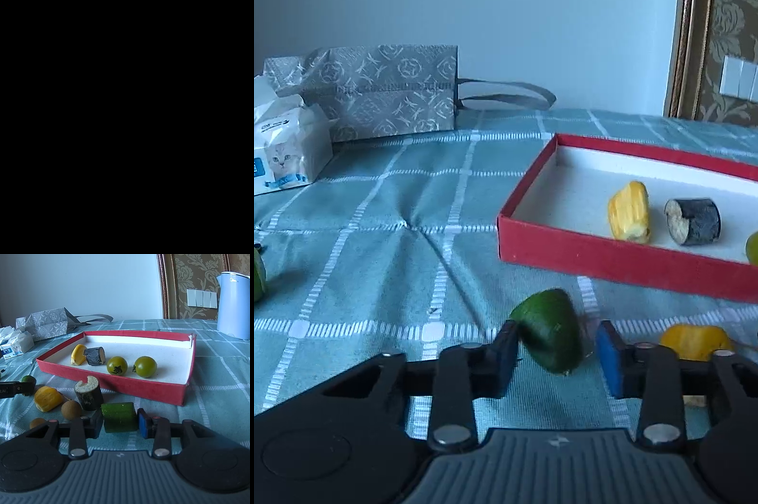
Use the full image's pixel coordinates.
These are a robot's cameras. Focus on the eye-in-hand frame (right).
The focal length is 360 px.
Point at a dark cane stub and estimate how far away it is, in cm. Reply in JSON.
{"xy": [694, 221], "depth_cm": 24.3}
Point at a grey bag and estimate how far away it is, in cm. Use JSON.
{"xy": [380, 92], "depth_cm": 40.0}
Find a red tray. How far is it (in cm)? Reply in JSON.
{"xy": [682, 269], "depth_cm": 20.8}
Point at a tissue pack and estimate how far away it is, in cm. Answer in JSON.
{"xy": [270, 159], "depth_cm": 27.7}
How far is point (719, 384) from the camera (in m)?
0.078
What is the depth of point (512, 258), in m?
0.232
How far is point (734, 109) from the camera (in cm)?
71.4
